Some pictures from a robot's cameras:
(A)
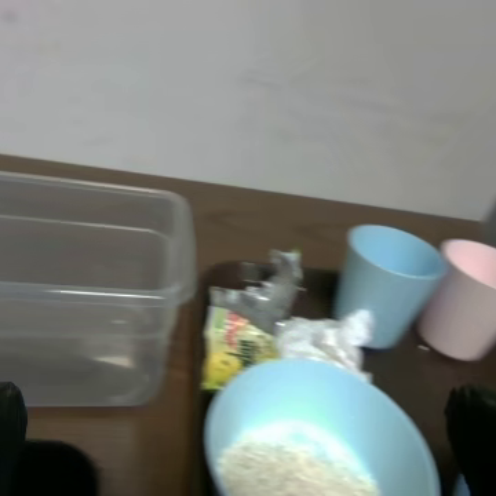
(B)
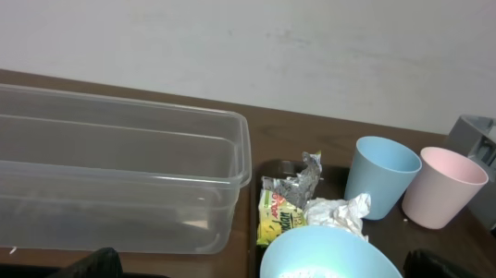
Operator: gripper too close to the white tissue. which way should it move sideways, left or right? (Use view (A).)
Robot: Left
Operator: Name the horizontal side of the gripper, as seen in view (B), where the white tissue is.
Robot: Right
